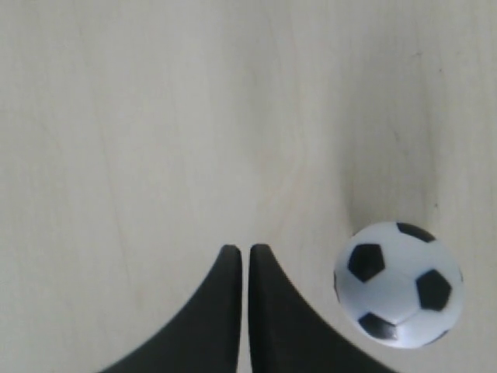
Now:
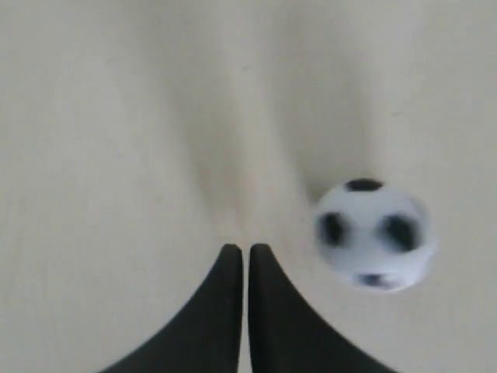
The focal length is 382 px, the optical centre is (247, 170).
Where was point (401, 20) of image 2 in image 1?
out of view
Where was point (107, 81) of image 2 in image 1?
[411, 74]
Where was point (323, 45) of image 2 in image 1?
out of view
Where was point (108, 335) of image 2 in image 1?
[337, 318]
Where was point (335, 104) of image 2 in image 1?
out of view
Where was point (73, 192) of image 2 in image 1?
[344, 175]
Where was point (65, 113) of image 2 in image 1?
[359, 99]
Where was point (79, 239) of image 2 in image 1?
[336, 221]
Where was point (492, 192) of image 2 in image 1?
out of view
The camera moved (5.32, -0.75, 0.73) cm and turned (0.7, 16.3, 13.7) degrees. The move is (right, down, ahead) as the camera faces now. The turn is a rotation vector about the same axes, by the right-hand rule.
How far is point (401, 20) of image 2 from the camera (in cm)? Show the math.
Same point in image 1: out of view, so can't triangulate
Depth by eye ≈ 12.7 cm
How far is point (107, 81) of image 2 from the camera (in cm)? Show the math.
Same point in image 1: (411, 74)
Lens distortion: small
With the camera's turn undone = (411, 74) rotated by (-0.7, -16.3, -13.7) degrees = (270, 64)
Parallax in x = 270 − 107 = 163 px
Pixels from centre = 270 − 247 = 23 px
Depth = (focal length × move right − pixels from centre × move ahead) ÷ parallax = (382 × 5.32 − 23 × 0.73) ÷ 163 = (2032.24 − 16.79) ÷ 163 = 2015.45 ÷ 163 = 12.4 cm
